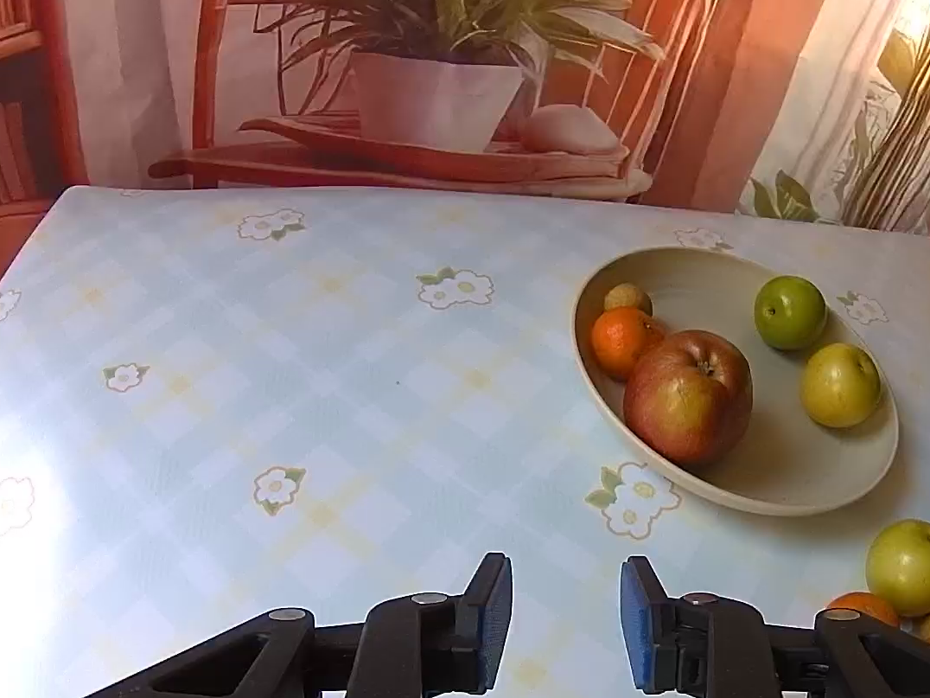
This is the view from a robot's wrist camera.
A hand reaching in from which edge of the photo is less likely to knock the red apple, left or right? Left.
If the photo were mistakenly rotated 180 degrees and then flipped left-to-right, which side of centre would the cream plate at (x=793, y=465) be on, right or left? Right.
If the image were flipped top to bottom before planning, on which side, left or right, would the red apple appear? Right.
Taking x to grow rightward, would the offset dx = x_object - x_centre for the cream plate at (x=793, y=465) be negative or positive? Positive.
